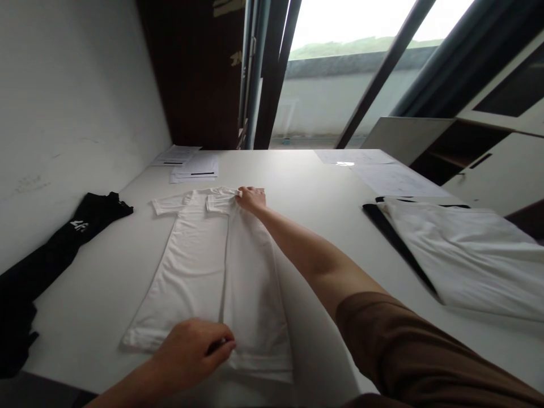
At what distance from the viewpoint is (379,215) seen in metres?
0.67

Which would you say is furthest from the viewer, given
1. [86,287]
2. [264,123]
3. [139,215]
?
[264,123]

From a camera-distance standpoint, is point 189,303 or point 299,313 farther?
point 299,313

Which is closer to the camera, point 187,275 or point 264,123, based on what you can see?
point 187,275

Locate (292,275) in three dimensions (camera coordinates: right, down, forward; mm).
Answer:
(41, 212, 439)

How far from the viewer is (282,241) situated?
41.8cm

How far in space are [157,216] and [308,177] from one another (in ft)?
2.13

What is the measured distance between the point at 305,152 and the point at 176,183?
747 millimetres

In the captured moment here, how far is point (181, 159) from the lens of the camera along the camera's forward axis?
868mm

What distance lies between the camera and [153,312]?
29.9cm

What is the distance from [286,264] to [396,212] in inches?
15.07

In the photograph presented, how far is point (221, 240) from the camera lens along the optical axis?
18.66 inches

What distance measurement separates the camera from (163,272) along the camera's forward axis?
36.6cm

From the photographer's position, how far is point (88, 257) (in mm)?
340

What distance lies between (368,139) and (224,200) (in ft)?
5.95

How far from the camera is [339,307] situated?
271mm

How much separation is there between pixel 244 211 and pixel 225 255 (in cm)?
20.4

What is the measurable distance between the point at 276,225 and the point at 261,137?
1886mm

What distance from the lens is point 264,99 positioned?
5.577ft

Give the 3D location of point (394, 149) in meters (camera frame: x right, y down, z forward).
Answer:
(0.958, -0.608, 1.958)

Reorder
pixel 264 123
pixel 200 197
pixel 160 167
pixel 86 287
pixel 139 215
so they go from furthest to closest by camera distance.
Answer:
1. pixel 264 123
2. pixel 160 167
3. pixel 200 197
4. pixel 139 215
5. pixel 86 287

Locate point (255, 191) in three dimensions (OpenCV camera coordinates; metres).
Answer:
(-0.053, -0.054, 0.592)

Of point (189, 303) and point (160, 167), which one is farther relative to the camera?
point (160, 167)
